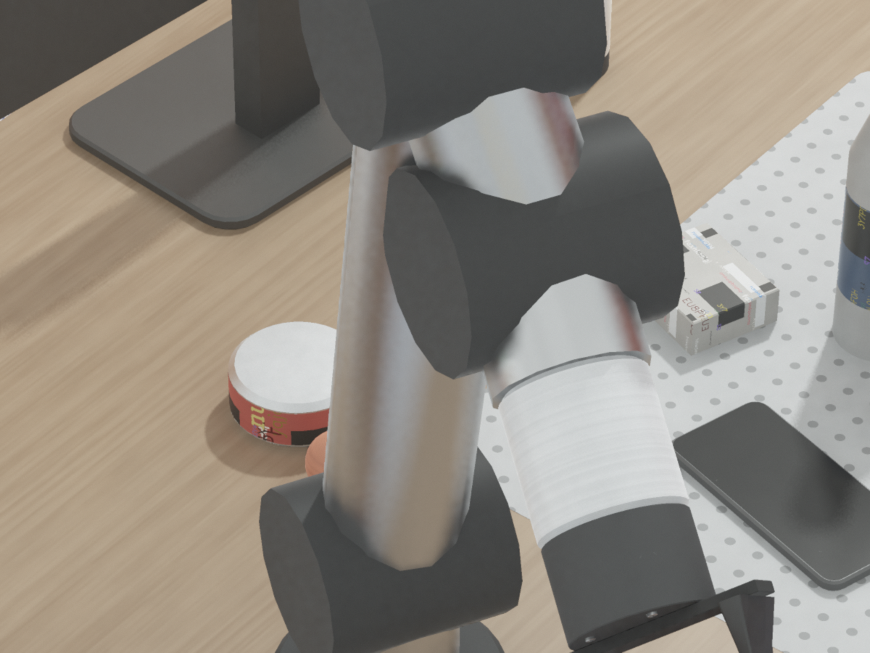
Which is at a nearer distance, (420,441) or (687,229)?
(420,441)

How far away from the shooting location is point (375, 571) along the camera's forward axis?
78.75 inches

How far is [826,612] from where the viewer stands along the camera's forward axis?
2.201 metres

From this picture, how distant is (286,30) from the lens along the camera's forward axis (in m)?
2.497

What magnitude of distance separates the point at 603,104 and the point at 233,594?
1.752 feet

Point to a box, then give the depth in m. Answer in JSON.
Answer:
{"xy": [718, 294], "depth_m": 2.382}

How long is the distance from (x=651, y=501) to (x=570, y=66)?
0.662 feet

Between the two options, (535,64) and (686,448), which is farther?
(686,448)

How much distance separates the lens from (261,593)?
221.0 cm

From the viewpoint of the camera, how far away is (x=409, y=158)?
177.3cm

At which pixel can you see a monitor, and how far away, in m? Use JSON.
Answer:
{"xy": [189, 107], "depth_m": 2.559}

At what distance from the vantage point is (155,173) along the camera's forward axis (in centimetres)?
250.2

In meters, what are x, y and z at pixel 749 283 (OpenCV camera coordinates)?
(0.197, -0.027, 2.390)

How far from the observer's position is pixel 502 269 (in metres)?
1.739

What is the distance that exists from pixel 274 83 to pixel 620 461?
836 millimetres

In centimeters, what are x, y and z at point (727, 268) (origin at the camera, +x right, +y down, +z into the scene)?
(18.5, -3.6, 240.2)

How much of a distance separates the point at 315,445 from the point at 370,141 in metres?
0.549

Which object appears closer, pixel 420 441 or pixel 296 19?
pixel 420 441

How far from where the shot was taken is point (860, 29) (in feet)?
8.695
